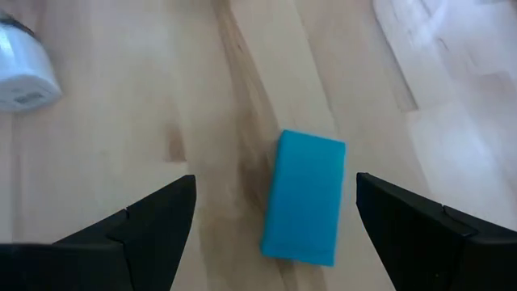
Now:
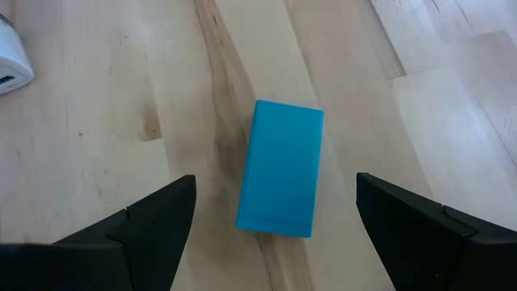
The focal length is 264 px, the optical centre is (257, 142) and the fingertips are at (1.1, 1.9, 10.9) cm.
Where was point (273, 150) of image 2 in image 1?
[298, 179]
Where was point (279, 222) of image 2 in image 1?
[302, 249]
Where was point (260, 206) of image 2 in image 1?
[285, 234]
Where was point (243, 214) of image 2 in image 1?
[267, 241]
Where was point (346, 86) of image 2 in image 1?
[364, 117]
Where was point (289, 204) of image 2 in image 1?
[313, 233]
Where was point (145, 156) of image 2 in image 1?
[167, 177]
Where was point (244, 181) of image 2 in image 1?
[270, 207]
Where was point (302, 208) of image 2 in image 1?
[326, 237]
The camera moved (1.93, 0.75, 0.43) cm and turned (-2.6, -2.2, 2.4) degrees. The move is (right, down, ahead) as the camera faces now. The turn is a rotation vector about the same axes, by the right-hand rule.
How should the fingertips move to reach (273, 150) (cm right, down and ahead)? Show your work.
In image 1: (298, 179)
Lens distortion: small
Corrected for the turn = (298, 179) rotated by (2.6, 2.2, -2.4) degrees = (309, 165)
Shift in x = 309 - 273 = 36 px
Pixels from centre = 309 - 257 = 52 px
Depth = (focal length × move right - pixels from centre × move ahead) / shift = (264 × 1.93 - 52 × 0.43) / 36 = (509.52 - 22.36) / 36 = 487.16 / 36 = 13.5 cm
Right of the camera = (x - centre x) × depth / focal length = (273 - 257) × 13.5 / 264 = 0.8 cm
Down from the camera = (y - centre y) × depth / focal length = (150 - 142) × 13.5 / 264 = 0.4 cm
Offset = (right, down, depth) - fingertips = (0.8, 0.4, 13.5) - (1.1, 1.9, 10.9) = (-0.3, -1.5, 2.6) cm
Between the fingers? no
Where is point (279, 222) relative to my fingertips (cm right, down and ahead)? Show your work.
In image 1: (302, 249)
Lens distortion: small
Corrected for the turn = (302, 249) rotated by (2.6, 2.2, -2.4) degrees = (316, 234)
Shift in x = 316 - 279 = 37 px
Pixels from centre = 316 - 257 = 59 px
Depth = (focal length × move right - pixels from centre × move ahead) / shift = (264 × 1.93 - 59 × 0.43) / 37 = (509.52 - 25.37) / 37 = 484.15 / 37 = 13.1 cm
Right of the camera = (x - centre x) × depth / focal length = (279 - 257) × 13.1 / 264 = 1.1 cm
Down from the camera = (y - centre y) × depth / focal length = (222 - 142) × 13.1 / 264 = 4.0 cm
Offset = (right, down, depth) - fingertips = (1.1, 4.0, 13.1) - (1.1, 1.9, 10.9) = (0.0, 2.1, 2.2) cm
Between the fingers? no
